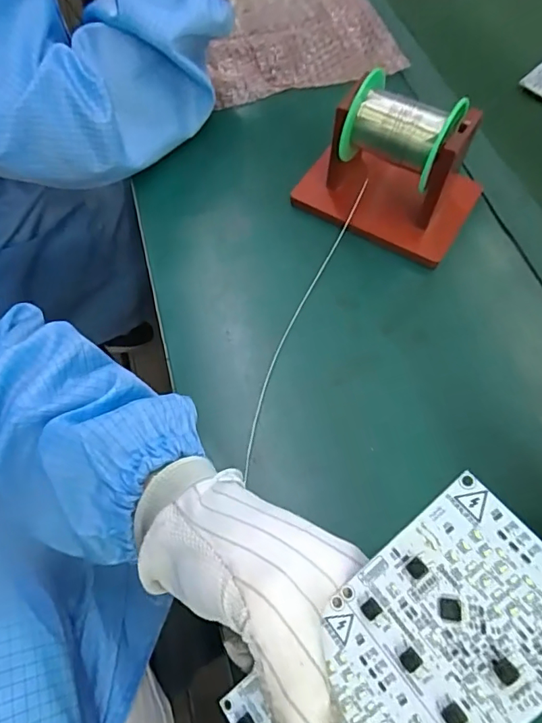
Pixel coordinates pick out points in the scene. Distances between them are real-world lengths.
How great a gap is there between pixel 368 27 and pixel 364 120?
0.265 m

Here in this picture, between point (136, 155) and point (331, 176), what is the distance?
0.561ft

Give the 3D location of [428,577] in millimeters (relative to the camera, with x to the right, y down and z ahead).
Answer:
(59, 81, 193)

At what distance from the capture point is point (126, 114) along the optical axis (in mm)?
414

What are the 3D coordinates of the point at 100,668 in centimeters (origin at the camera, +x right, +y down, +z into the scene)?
(-11.6, 20.7, 34.1)

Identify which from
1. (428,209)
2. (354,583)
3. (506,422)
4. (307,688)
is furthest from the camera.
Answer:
(428,209)

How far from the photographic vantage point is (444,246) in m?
0.415

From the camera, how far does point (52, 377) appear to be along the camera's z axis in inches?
11.18

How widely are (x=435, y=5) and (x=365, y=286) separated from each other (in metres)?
0.436

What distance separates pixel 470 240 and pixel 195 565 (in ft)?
1.119

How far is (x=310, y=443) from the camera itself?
35.0 cm

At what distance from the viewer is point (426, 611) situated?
19.0 cm

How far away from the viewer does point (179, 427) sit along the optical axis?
0.871 feet

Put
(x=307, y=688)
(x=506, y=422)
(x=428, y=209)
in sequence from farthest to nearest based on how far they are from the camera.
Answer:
(x=428, y=209) → (x=506, y=422) → (x=307, y=688)

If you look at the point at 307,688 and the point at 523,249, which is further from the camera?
the point at 523,249

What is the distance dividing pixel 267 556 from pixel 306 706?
50 millimetres

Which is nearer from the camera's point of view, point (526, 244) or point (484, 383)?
point (484, 383)

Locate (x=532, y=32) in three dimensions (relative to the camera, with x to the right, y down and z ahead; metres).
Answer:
(0.299, -0.377, 0.568)

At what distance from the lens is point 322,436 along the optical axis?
0.354 metres

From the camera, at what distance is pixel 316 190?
1.418ft

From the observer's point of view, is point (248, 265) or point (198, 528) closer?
point (198, 528)

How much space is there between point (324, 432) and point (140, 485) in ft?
0.502

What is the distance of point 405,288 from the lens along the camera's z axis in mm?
402
